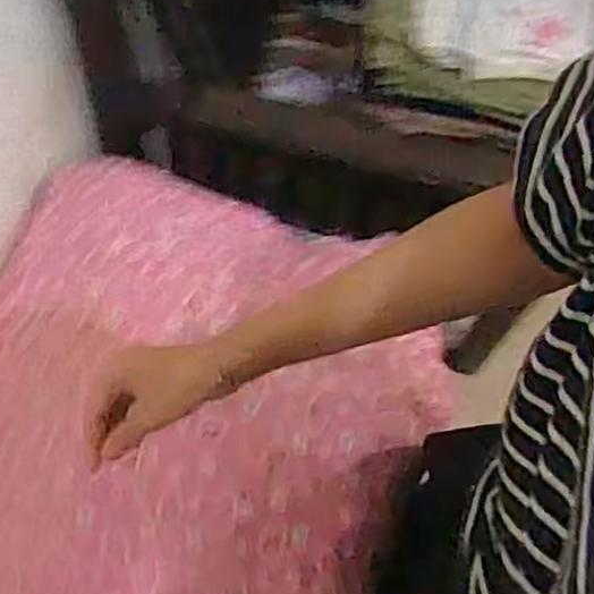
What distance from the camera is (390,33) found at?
0.940m

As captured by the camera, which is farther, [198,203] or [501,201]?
[198,203]

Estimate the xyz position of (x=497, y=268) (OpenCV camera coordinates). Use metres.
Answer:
(0.119, -0.018, 0.506)

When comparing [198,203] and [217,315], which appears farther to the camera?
[198,203]

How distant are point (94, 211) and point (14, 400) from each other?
219mm

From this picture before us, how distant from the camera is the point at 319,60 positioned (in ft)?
4.038

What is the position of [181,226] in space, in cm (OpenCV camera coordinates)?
(-12.2, -7.5, 86.5)

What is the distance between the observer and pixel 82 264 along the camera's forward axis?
0.826 meters

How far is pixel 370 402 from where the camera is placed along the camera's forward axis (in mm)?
842

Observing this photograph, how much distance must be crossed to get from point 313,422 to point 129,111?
42.7 cm

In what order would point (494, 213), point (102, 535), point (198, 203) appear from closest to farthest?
point (494, 213) < point (102, 535) < point (198, 203)

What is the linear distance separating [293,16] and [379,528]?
2.587 ft

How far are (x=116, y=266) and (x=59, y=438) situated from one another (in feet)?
0.579

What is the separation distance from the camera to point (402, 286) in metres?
0.519

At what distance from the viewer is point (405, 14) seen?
93.3cm

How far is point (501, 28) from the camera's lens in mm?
934

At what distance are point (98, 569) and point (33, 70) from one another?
1.679ft

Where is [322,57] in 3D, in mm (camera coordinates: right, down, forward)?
(38, -360, 1229)

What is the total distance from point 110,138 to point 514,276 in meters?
0.594

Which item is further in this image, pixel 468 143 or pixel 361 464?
pixel 468 143

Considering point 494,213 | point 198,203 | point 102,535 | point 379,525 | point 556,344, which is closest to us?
point 556,344

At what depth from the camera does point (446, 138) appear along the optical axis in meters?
0.982

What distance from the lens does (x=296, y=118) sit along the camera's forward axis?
975 mm
